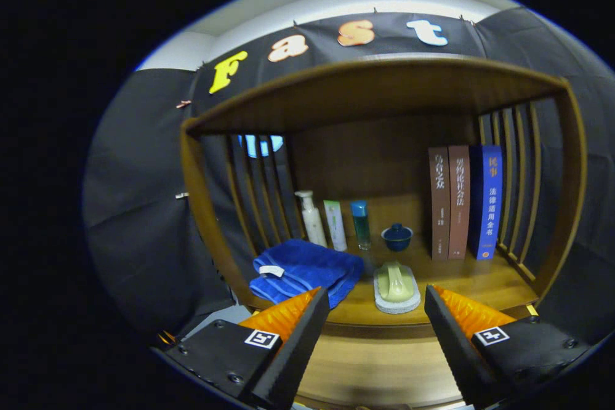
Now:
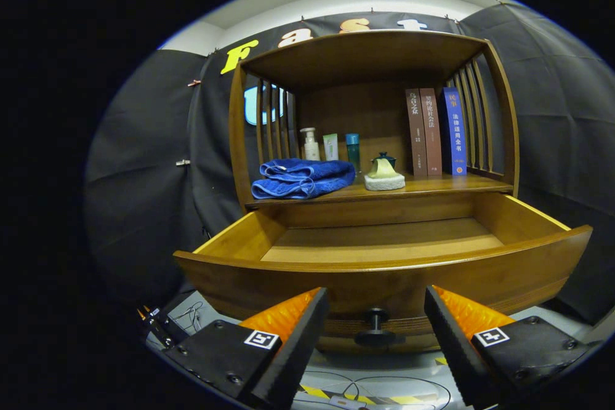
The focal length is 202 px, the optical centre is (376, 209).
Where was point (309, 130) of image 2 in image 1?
[306, 195]
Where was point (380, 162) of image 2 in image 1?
[391, 274]
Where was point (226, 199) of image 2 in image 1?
[231, 232]
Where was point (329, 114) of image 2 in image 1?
[329, 164]
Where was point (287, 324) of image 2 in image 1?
on the gripper
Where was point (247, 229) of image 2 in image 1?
hidden
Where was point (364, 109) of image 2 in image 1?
[372, 157]
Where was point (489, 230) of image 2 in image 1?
hidden
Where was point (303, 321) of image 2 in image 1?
on the gripper
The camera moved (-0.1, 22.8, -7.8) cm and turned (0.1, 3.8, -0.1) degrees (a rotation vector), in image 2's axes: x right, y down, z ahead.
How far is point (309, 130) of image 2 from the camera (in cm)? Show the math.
Same point in image 1: (306, 195)
Lens distortion: too large to triangulate
Depth ≈ 53.1 cm
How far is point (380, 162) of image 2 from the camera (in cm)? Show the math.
Same point in image 1: (391, 274)
Lens distortion: too large to triangulate
Depth ≈ 37.7 cm
